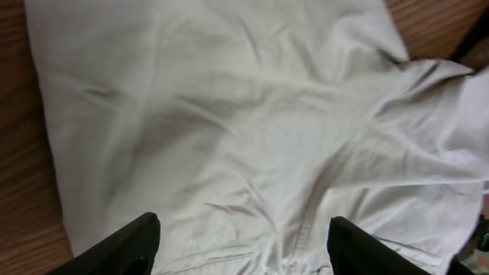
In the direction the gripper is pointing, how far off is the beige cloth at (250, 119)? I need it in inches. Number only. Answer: 5.2
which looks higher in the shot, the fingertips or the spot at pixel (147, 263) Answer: the fingertips
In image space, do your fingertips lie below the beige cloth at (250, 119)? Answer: yes
